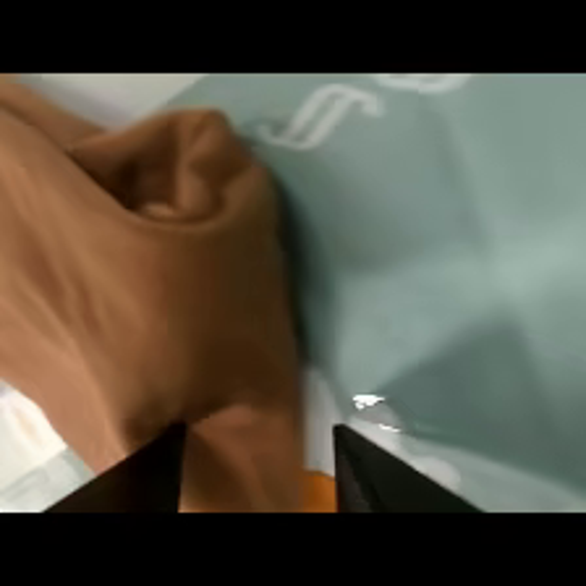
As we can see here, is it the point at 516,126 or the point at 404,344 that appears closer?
the point at 516,126

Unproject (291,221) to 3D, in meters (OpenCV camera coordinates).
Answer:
(0.010, -0.027, 0.157)

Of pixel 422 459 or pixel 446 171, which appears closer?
pixel 446 171

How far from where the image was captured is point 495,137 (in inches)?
4.21

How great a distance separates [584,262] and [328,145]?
0.192ft

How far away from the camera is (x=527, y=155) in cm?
10.5

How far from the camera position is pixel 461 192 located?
117mm

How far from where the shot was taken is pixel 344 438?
182 millimetres

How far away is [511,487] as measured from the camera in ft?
0.481

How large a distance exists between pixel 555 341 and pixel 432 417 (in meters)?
0.043

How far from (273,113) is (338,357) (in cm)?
6.8

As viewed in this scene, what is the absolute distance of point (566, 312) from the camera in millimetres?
114

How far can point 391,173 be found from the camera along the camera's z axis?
0.127 metres

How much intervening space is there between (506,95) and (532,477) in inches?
3.42

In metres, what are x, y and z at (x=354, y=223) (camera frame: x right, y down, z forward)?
(0.024, -0.024, 0.141)

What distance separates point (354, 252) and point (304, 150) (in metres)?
0.027

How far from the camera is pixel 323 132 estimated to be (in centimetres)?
13.4

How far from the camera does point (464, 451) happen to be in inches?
5.99

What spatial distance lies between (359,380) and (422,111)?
7.8 cm

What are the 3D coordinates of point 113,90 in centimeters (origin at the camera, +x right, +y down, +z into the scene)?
(-4.3, -7.2, 18.2)
